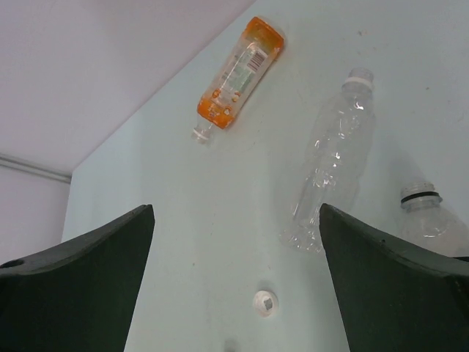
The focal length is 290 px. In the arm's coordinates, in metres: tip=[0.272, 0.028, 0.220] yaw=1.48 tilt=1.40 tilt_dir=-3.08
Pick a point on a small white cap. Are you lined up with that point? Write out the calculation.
Small white cap: at (266, 302)
Where the gripper would land, going straight down: (371, 259)
Offset right in the picture ≈ -0.131 m
Offset up in the picture ≈ -0.035 m
Picture right, in the arm's axes = (cos(yaw), sin(yaw)) = (cos(1.48), sin(1.48)) = (0.091, 0.996)
Picture up, in the arm's axes = (-sin(yaw), cos(yaw)) = (-0.996, 0.091)
Move = offset right × picture right + offset up × picture up = -0.131 × (0.091, 0.996) + (-0.035) × (-0.996, 0.091) = (0.023, -0.134) m
Target = tip + move = (0.272, 0.028) + (0.023, -0.134) = (0.295, -0.106) m
Length of the move = √(0.023² + (-0.134)²) = 0.136 m
Lined up (within 0.02 m)? 0.136 ≥ 0.02, so no
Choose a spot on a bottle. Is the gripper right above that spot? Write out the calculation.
Bottle: at (259, 44)
Where the gripper would land, going straight down: (371, 259)
Offset right in the picture ≈ -0.076 m
Offset up in the picture ≈ 0.316 m
Picture right, in the arm's axes = (cos(yaw), sin(yaw)) = (cos(1.48), sin(1.48)) = (0.091, 0.996)
Picture up, in the arm's axes = (-sin(yaw), cos(yaw)) = (-0.996, 0.091)
Move = offset right × picture right + offset up × picture up = -0.076 × (0.091, 0.996) + 0.316 × (-0.996, 0.091) = (-0.322, -0.047) m
Target = tip + move = (0.272, 0.028) + (-0.322, -0.047) = (-0.050, -0.019) m
Length of the move = √((-0.322)² + (-0.047)²) = 0.325 m
Lined up (within 0.02 m)? 0.325 ≥ 0.02, so no
